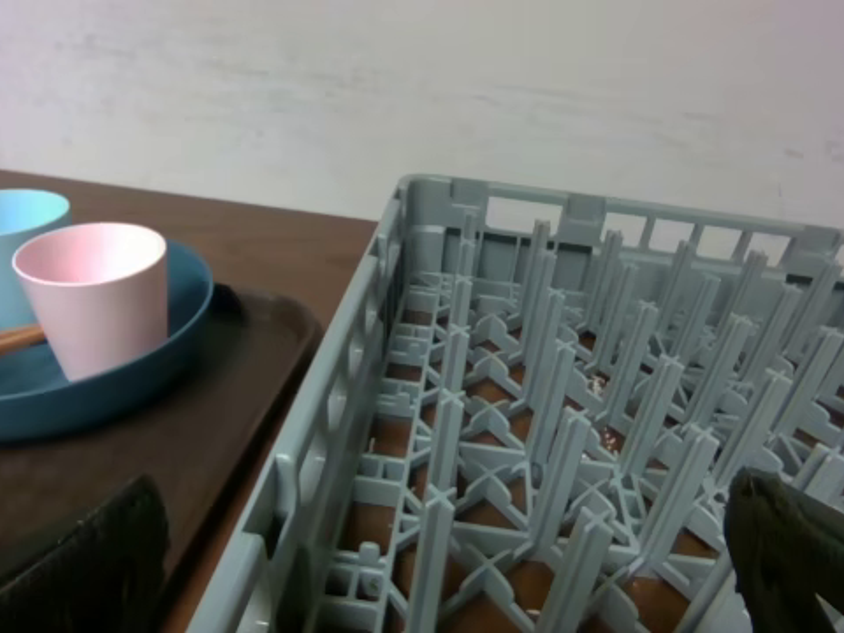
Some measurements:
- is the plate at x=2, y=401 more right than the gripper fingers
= nope
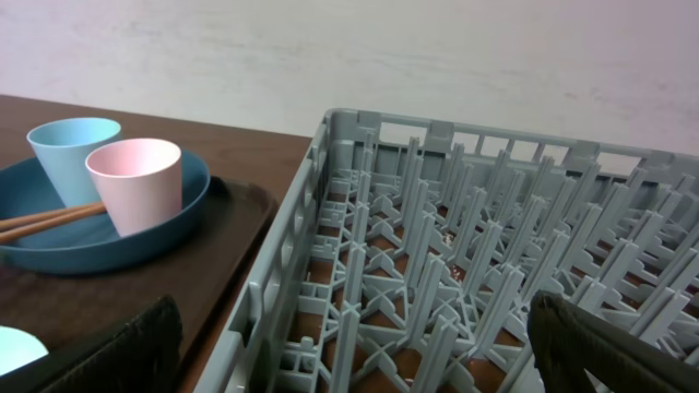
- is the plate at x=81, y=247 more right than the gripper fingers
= nope
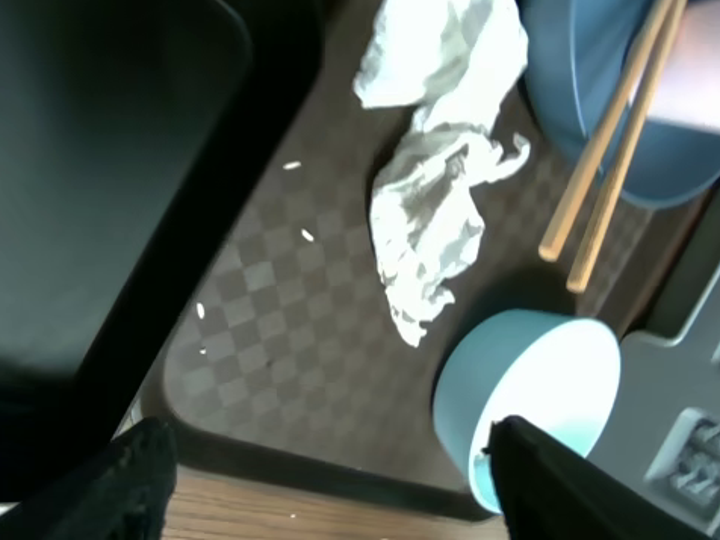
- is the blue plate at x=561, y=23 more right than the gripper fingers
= yep
